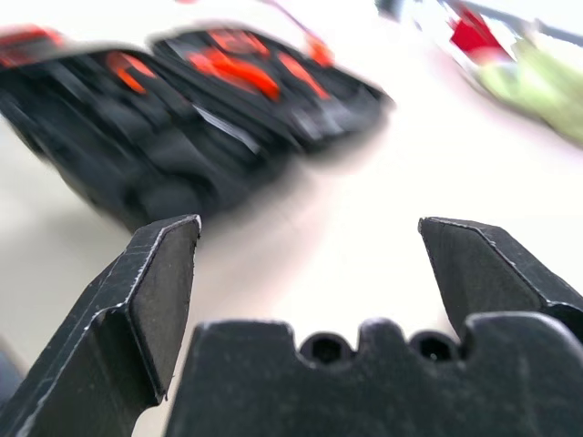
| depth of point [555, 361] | 4.5 centimetres. |
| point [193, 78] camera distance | 31.8 centimetres. |
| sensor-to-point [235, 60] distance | 36.0 centimetres. |
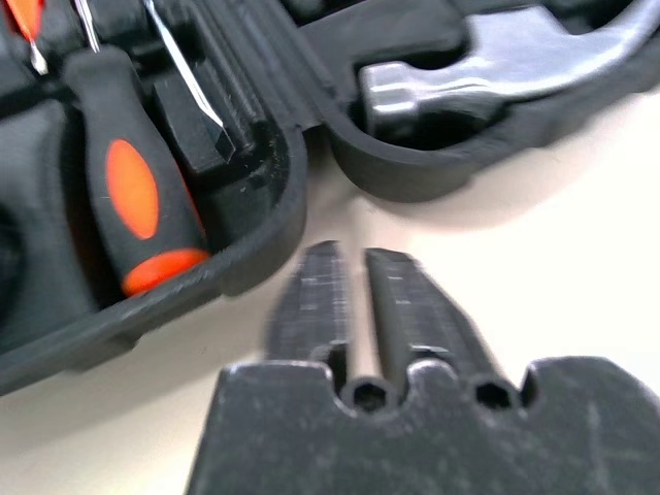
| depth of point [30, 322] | 11.0 centimetres. |
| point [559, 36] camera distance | 12.6 centimetres. |
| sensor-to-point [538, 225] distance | 12.2 centimetres. |
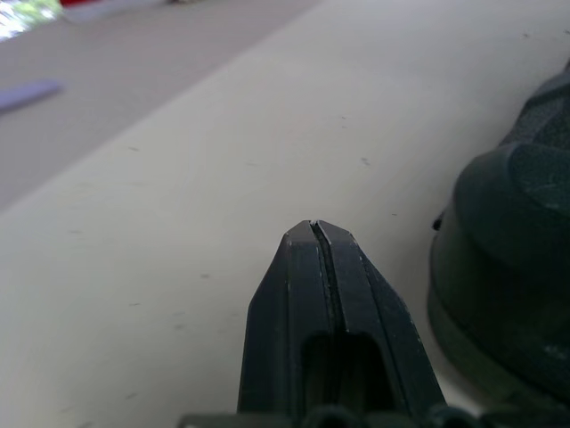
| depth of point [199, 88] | 24.9 centimetres. |
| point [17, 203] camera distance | 19.3 centimetres. |
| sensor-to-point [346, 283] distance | 6.7 centimetres. |
